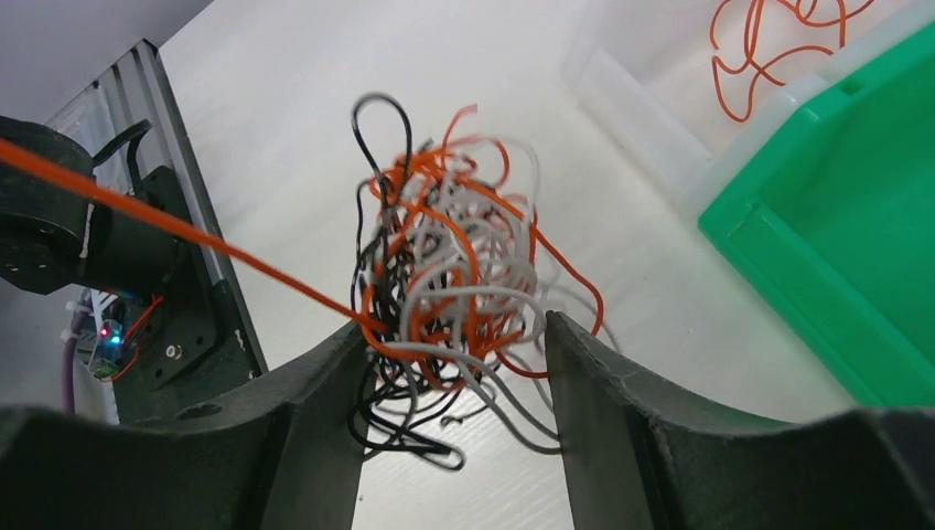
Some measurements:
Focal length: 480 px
(1) Please say distance from gripper finger tip until the green tray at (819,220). In centimeters, please. Leave out the unit.
Solution: 19
